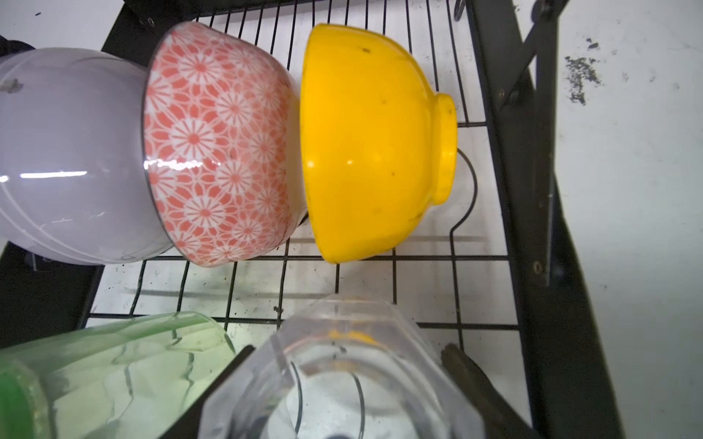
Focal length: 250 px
[request] depth of the point at (534, 417)
Reply in plain English.
[reply] Somewhere near 123 millimeters.
[request] At what distance from the camera does the point at (224, 109) appear? Reply in plain English.
[reply] It's 92 millimeters away.
[request] Please tell me the depth of the point at (74, 143) as seen from the camera. Reply in plain English.
[reply] Approximately 104 millimeters.
[request] How far back from the lens is the point at (120, 198)? Reply in plain English.
[reply] I'd estimate 115 millimeters.
[request] How far is the point at (120, 198) from the point at (534, 417)? Reply in plain English.
[reply] Roughly 224 millimeters in a straight line.
[request] Compute the depth of the point at (605, 416) in camera coordinates. Reply in plain English.
[reply] It's 87 millimeters away.
